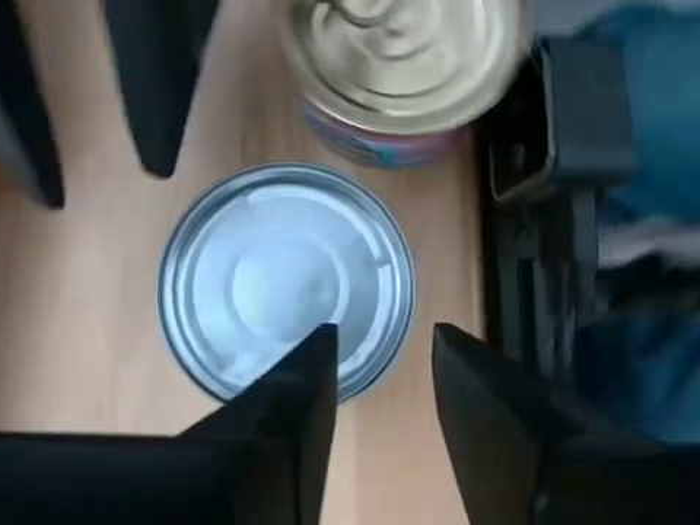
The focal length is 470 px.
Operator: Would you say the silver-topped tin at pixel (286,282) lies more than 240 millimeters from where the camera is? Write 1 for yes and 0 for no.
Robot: 0
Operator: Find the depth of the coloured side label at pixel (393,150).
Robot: About 16.8 centimeters from the camera.
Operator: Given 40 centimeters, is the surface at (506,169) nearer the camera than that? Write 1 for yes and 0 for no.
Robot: 1
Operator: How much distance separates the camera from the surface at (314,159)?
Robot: About 18.9 centimeters.
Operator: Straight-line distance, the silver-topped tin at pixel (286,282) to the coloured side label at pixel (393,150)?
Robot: My estimate is 6.2 centimeters.
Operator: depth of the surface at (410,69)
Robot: 15.2 centimeters, roughly.
